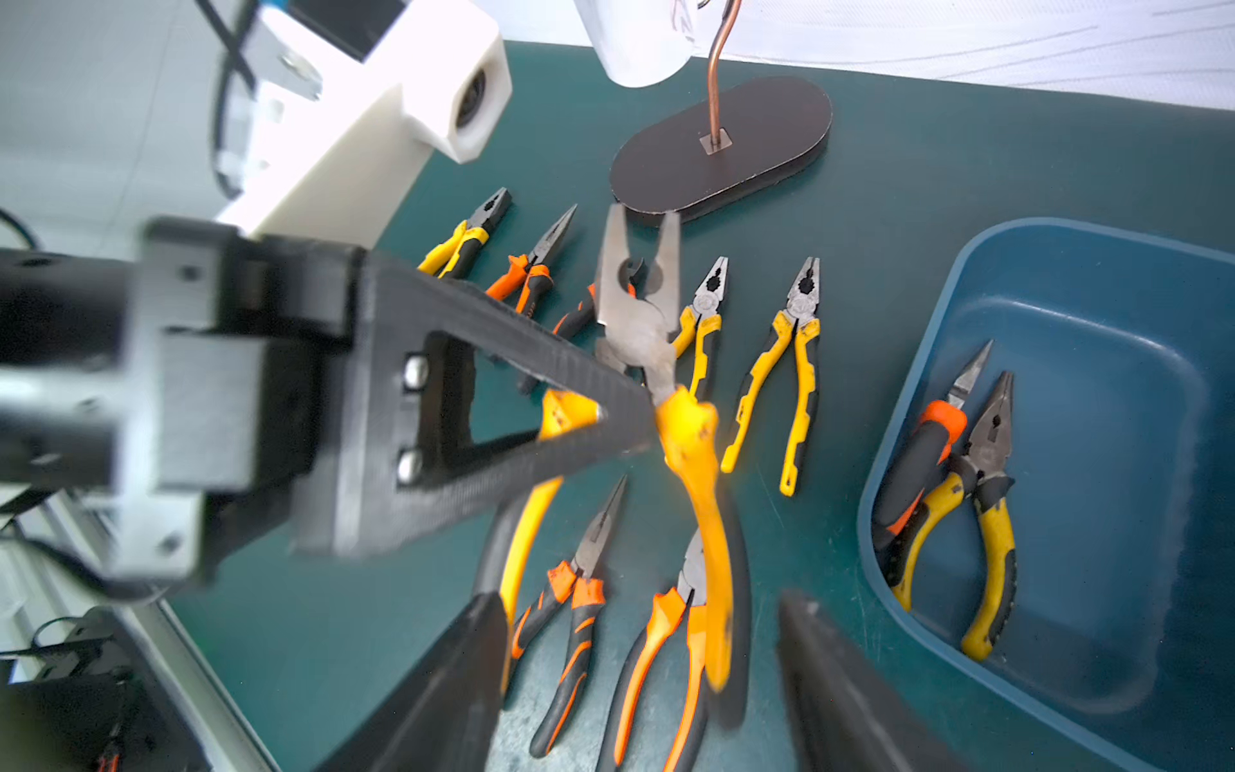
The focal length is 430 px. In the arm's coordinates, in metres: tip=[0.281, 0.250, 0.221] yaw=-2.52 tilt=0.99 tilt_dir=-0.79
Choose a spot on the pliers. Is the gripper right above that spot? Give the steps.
Pliers: pixel (795, 323)
Going straight down, the gripper lands at: (709, 631)
Offset right in the picture ~ 0.083 m
Offset up in the picture ~ 0.196 m
Picture right, in the arm's axes = (cos(yaw), sin(yaw)) = (cos(-2.52), sin(-2.52)) = (-0.813, -0.582)
Picture up, in the arm's axes = (-sin(yaw), cos(yaw)) = (0.582, -0.813)
Move = offset right * picture right + offset up * picture up = 0.083 * (-0.813, -0.582) + 0.196 * (0.582, -0.813) = (0.047, -0.208) m
Goal = tip + move = (0.281, 0.250) + (0.047, -0.208) = (0.328, 0.042) m
Length of the move = sqrt(0.047**2 + (-0.208)**2) = 0.213 m
Lined up (within 0.02 m)? 0.213 >= 0.02, so no
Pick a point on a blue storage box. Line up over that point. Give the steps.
Blue storage box: pixel (1104, 309)
Going straight down, the gripper lands at: (709, 631)
Offset right in the picture ~ 0.275 m
Offset up in the picture ~ 0.177 m
Picture right, in the arm's axes = (cos(yaw), sin(yaw)) = (cos(-2.52), sin(-2.52)) = (-0.813, -0.582)
Picture up, in the arm's axes = (-sin(yaw), cos(yaw)) = (0.582, -0.813)
Move = offset right * picture right + offset up * picture up = 0.275 * (-0.813, -0.582) + 0.177 * (0.582, -0.813) = (-0.121, -0.304) m
Goal = tip + move = (0.281, 0.250) + (-0.121, -0.304) = (0.160, -0.054) m
Length of the move = sqrt((-0.121)**2 + (-0.304)**2) = 0.327 m
Lined up to begin with (within 0.02 m)? 0.327 >= 0.02, so no
